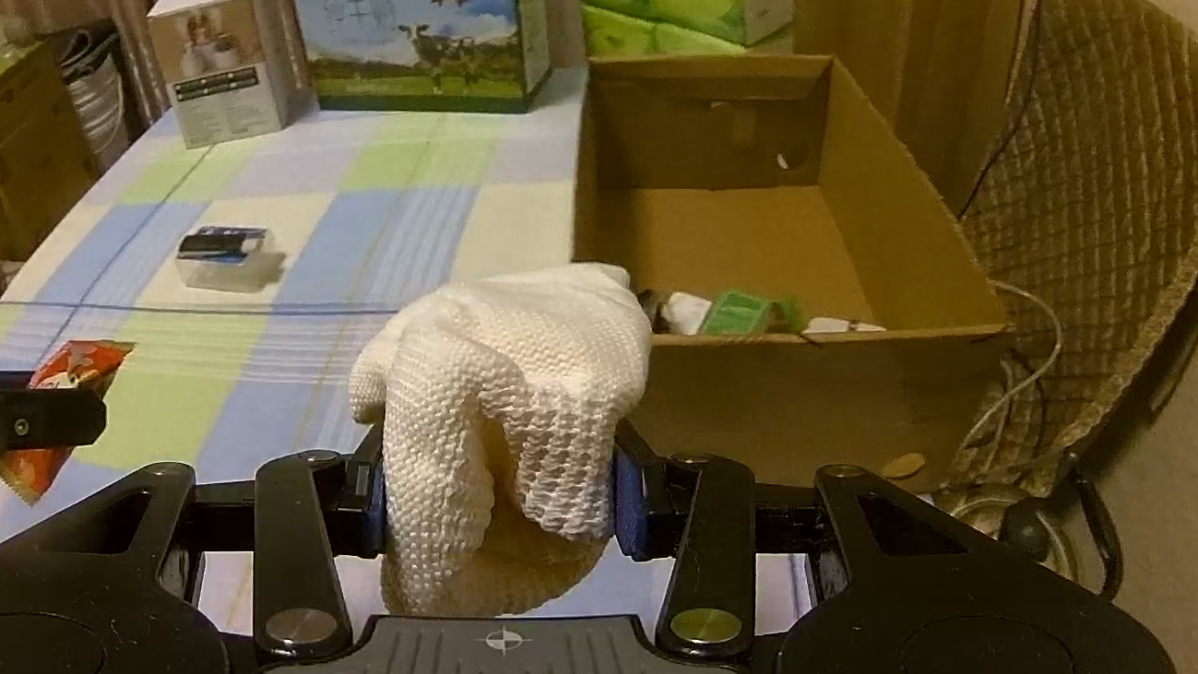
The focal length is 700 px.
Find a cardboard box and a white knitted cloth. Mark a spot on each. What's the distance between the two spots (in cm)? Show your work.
Cardboard box: at (219, 46), depth ≈ 72.5 cm
White knitted cloth: at (502, 387), depth ≈ 11.5 cm
Difference in the image plane ≈ 42.1 cm
Depth difference = 72.5 − 11.5 = 61.0 cm
Straight-line distance = √(difference in the image plane² + depth difference²) = √(42.1² + 61.0²) = 74.1 cm
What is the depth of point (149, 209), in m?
0.692
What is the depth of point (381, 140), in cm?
74.5
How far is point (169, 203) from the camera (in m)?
0.697
